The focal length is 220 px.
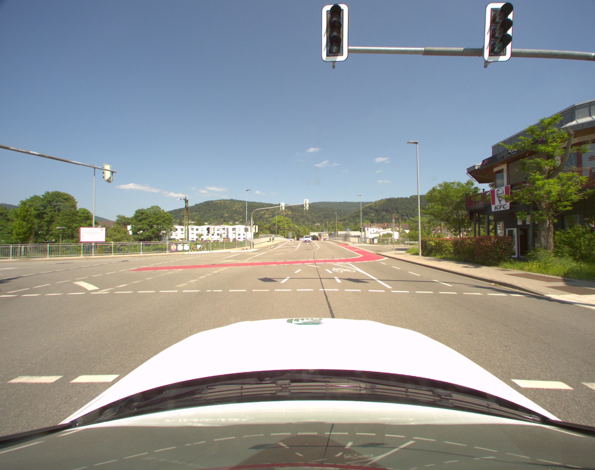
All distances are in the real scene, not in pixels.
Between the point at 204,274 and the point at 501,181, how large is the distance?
2308 cm

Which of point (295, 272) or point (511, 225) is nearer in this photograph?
point (295, 272)

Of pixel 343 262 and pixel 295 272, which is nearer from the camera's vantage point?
pixel 295 272

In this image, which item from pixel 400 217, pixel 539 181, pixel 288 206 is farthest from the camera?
pixel 400 217

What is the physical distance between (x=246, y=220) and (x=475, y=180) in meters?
29.9

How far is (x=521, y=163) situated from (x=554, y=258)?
16.5 ft

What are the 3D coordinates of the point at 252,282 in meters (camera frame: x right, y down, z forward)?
(-1.68, 1.65, 7.58)

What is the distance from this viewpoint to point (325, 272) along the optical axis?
9.58m

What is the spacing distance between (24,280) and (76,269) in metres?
3.21

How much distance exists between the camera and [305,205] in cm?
2873

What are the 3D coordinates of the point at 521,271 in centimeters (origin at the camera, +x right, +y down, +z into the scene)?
(926, 158, 936)

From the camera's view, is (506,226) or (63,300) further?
(506,226)

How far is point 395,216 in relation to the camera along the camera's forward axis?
77.1 feet

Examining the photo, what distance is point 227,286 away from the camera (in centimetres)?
704

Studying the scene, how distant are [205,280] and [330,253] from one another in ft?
46.8

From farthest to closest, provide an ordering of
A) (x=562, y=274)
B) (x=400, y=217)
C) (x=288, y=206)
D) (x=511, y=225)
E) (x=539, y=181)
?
(x=400, y=217) → (x=288, y=206) → (x=511, y=225) → (x=539, y=181) → (x=562, y=274)

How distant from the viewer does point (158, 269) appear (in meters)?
11.5

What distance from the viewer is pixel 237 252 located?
80.7ft

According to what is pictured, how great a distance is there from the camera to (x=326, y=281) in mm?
7518

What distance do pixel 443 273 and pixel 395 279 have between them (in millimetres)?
3454

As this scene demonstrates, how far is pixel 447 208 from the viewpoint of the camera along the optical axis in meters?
22.3

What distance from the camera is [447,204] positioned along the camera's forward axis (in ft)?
89.9

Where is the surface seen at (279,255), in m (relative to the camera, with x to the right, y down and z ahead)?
(-1.89, 1.84, 19.33)
